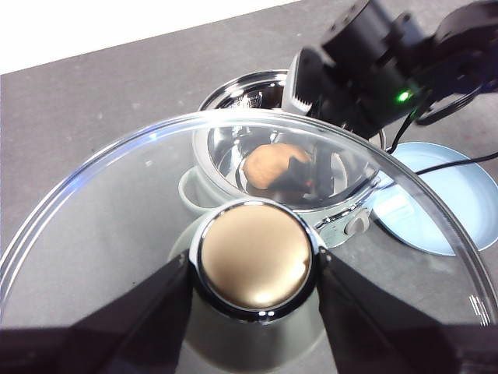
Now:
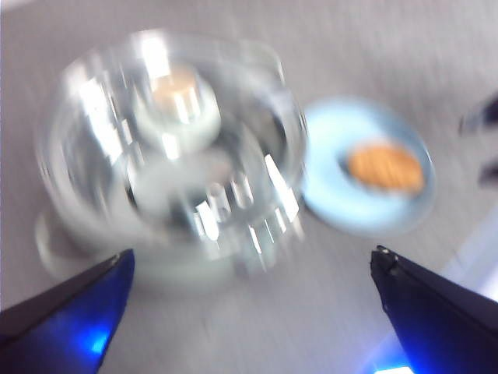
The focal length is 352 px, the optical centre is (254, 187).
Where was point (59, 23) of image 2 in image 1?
[210, 59]
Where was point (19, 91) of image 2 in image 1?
[174, 100]
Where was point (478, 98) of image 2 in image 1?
out of view
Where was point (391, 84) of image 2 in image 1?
[482, 142]
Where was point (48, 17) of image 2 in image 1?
[203, 54]
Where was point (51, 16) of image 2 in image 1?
[205, 53]
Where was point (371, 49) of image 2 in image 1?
[466, 111]
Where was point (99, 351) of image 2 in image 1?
on the gripper
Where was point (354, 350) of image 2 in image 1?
on the gripper
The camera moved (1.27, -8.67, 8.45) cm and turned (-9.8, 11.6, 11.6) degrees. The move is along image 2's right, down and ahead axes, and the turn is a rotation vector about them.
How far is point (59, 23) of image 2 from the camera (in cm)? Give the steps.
Same point in image 1: (210, 59)
Lens distortion: small
Without the rotation = (210, 59) rotated by (9.8, -11.6, -11.6) degrees = (92, -3)
Parallax in x = 92 - 59 = 33 px
Pixels from centre = 92 - 254 = -162 px
Depth = (focal length * move right - pixels from centre * move ahead) / parallax = (352 * 1.27 - (-162) * 8.45) / 33 = (447.04 - (-1368.9)) / 33 = 1815.94 / 33 = 55.0 cm
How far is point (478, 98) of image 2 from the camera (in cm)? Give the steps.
Same point in image 1: out of view, so can't triangulate
Depth by eye: about 57.3 cm
